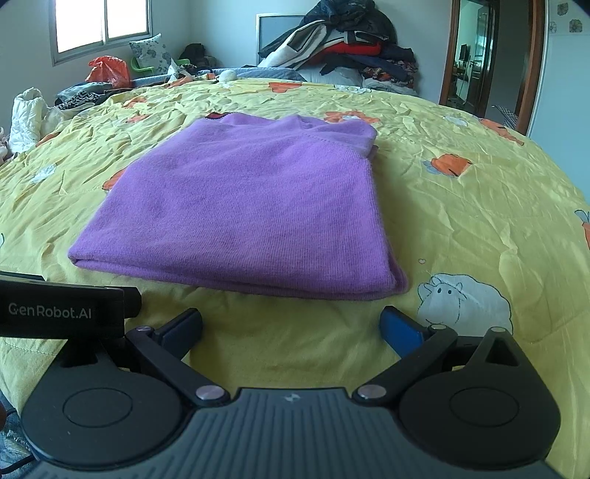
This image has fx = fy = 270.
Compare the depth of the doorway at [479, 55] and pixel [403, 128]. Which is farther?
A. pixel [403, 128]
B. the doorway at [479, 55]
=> B
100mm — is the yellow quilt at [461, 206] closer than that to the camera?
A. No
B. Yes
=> A
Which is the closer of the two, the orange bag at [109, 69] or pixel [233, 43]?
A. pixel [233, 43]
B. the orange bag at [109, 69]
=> B
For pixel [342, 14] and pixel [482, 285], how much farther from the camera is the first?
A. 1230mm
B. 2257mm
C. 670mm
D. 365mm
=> A
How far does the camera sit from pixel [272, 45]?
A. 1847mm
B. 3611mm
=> A
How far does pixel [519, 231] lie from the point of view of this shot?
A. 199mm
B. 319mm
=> A
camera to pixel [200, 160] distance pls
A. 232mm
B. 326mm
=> A
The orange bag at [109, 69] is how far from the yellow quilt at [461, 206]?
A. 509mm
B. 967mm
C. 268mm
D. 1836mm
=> D
